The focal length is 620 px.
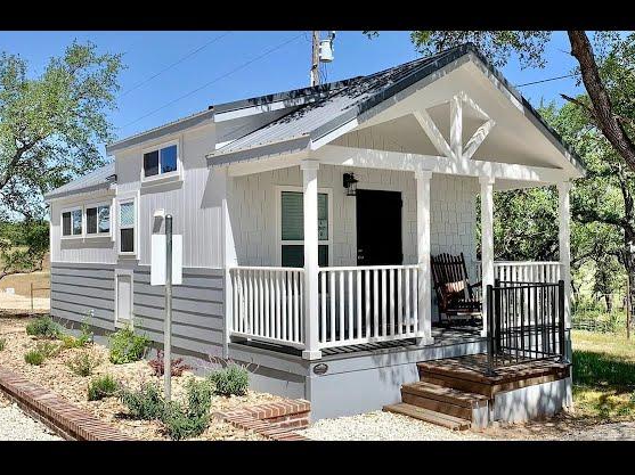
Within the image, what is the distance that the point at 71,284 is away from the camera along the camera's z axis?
12953 millimetres

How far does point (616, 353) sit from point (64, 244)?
11633 millimetres

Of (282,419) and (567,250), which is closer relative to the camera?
(282,419)

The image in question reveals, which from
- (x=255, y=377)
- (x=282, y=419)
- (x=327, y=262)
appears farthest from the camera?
(x=327, y=262)

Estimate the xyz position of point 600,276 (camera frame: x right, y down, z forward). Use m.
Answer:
(8.85, 1.21, 19.54)

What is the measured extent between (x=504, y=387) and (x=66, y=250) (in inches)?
397

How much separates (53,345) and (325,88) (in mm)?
6094

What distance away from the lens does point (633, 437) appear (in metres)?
6.18

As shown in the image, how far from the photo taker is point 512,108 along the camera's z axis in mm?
8245

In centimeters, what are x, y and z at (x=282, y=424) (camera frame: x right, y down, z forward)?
(-35, 186, 614)

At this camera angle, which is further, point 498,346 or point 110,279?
point 110,279

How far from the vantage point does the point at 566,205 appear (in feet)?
29.9

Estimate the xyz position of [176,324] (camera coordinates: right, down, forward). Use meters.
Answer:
(-2.04, 1.25, 8.91)

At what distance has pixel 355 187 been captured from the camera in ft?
29.1

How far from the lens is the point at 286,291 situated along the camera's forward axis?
780cm

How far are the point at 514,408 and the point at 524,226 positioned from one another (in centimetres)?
1229

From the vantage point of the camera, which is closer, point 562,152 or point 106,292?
point 562,152

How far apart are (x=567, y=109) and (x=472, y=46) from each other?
520 inches

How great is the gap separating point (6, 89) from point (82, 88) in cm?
212

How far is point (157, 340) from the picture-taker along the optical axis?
946 centimetres

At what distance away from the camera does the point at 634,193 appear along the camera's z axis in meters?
17.1

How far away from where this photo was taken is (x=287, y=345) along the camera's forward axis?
709 cm

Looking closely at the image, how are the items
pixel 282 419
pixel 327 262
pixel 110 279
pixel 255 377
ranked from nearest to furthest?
pixel 282 419 → pixel 255 377 → pixel 327 262 → pixel 110 279
